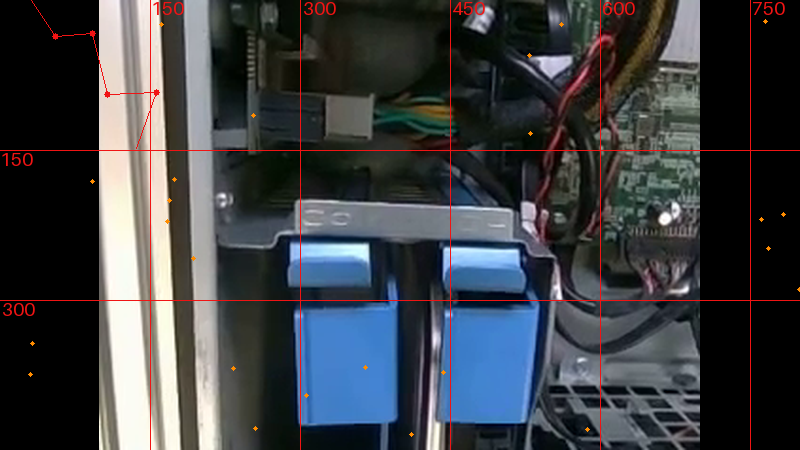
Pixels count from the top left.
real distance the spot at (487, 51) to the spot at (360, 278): 0.098 m
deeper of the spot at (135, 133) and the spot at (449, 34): The spot at (135, 133)
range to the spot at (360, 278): 0.150 m
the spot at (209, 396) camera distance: 0.143 m
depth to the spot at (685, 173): 0.295 m
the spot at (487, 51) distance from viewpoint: 0.221 m
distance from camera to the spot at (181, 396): 0.148 m
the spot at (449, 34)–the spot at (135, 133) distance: 0.134 m
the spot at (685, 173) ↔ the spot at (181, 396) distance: 0.222 m
